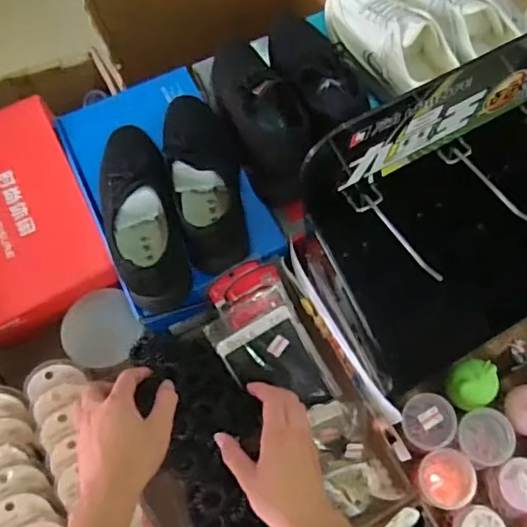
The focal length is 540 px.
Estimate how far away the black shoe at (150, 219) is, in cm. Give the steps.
Edge pixels: (118, 127), (164, 313)
True size parallel to the image plane ~ 22.7 cm
Size in the image = sqrt((164 - 118)**2 + (313 - 127)**2) = 192 px
Depth = focal length * true size / size in the image = 540 * 22.7 / 192 = 63.8 cm
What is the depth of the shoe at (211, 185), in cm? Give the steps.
Edge pixels: (182, 95), (228, 270)
True size parallel to the image plane ~ 21.7 cm
Size in the image = sqrt((228 - 182)**2 + (270 - 95)**2) = 181 px
Depth = focal length * true size / size in the image = 540 * 21.7 / 181 = 64.7 cm
